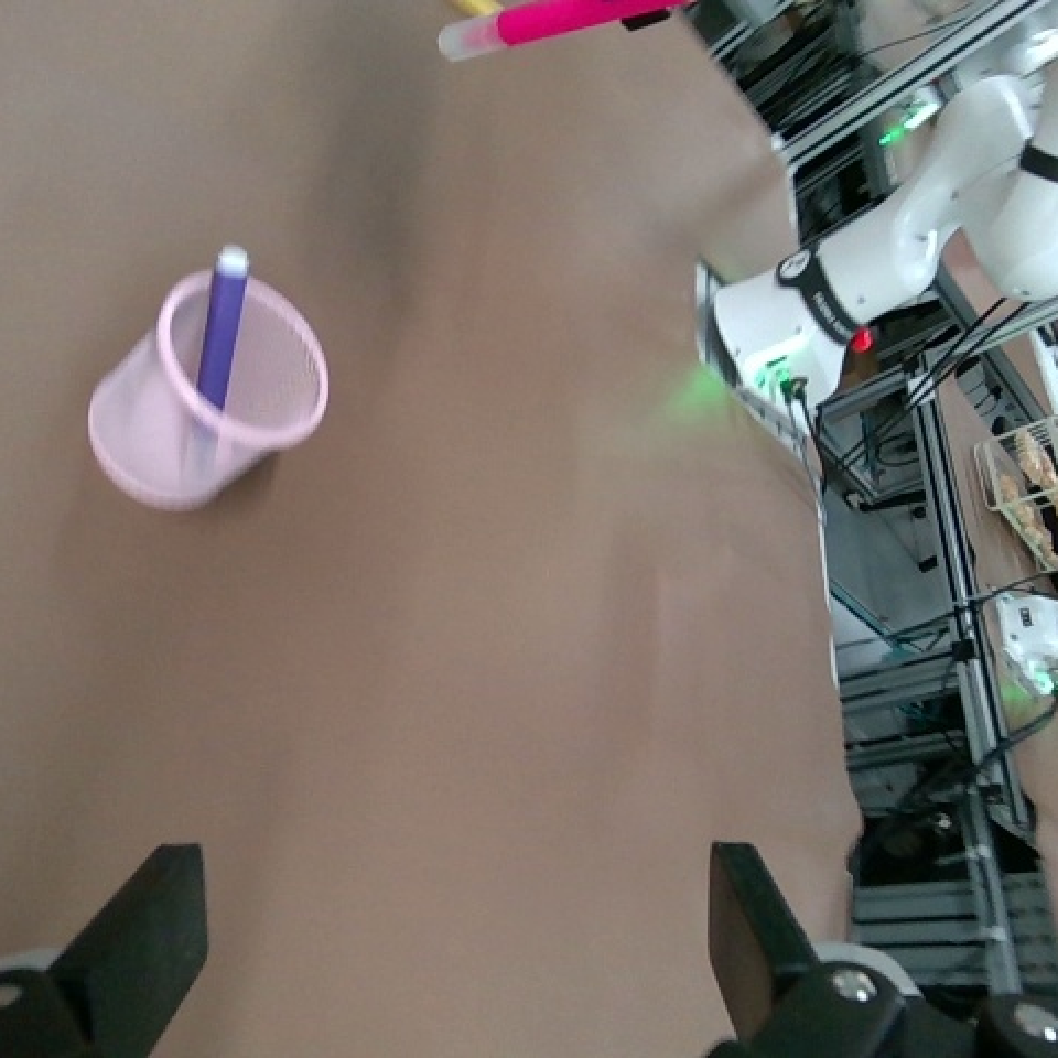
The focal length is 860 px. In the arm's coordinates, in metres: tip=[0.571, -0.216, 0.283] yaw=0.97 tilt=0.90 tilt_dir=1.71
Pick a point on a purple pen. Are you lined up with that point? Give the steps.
Purple pen: pixel (230, 274)
Going straight down, the gripper lands at: (19, 924)
Gap right in the picture ≈ 0.000 m
Gap up in the picture ≈ 0.280 m
Picture right, in the arm's axes = (cos(yaw), sin(yaw)) = (cos(0.97), sin(0.97)) = (0.565, 0.825)
Picture up, in the arm's axes = (-sin(yaw), cos(yaw)) = (-0.825, 0.565)
Move = gap right × picture right + gap up × picture up = 0.000 × (0.565, 0.825) + 0.280 × (-0.825, 0.565) = (-0.231, 0.158) m
New position = tip + move = (0.571, -0.216) + (-0.231, 0.158) = (0.340, -0.058) m
Length of the move = √((-0.231)² + 0.158²) = 0.280 m
Lined up (within 0.02 m)? 0.280 ≥ 0.02, so no
